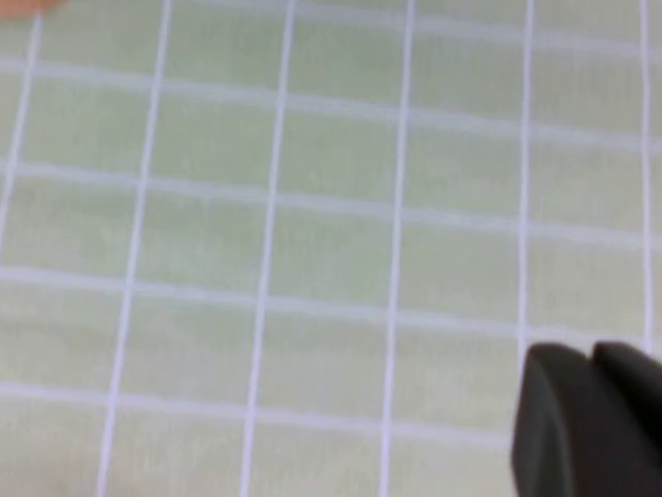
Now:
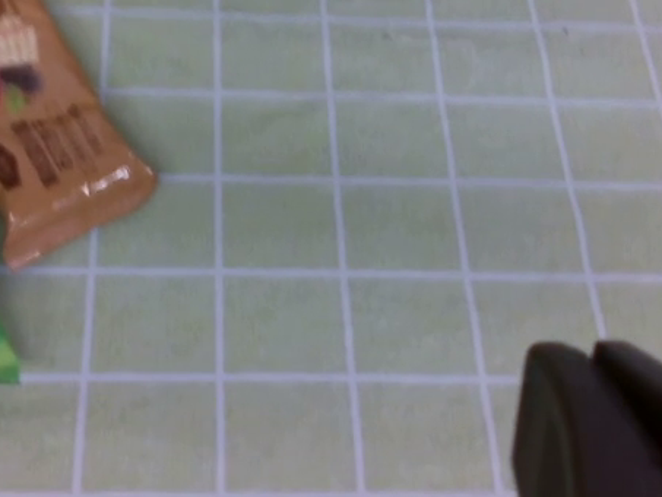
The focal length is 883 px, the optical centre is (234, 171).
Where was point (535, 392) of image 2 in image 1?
on the gripper
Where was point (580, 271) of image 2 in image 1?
[639, 140]
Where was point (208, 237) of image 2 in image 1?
[278, 67]
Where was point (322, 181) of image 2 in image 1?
[397, 23]
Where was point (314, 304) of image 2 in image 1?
[374, 144]
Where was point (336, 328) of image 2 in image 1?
[392, 169]
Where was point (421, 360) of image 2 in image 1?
[469, 208]
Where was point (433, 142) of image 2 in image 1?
out of view
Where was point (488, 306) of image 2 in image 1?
[542, 164]
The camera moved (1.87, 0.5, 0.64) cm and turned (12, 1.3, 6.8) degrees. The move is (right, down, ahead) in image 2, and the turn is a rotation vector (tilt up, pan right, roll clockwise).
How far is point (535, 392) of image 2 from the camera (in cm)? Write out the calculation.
Match in image 1: it moves with the camera, so can't triangulate
Depth by eye ~ 11.0 cm
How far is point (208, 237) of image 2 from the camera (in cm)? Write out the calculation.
Match in image 1: (278, 67)
Lens distortion: small
Without the rotation = (278, 67) rotated by (-12, -1.3, -6.8) degrees = (256, 249)
Shift in x = 256 - 208 = 48 px
Pixels from centre = 256 - 234 = 22 px
Depth = (focal length * move right - pixels from centre * move ahead) / shift = (883 * 1.87 - 22 * 0.64) / 48 = (1651.21 - 14.08) / 48 = 1637.13 / 48 = 34.1 cm
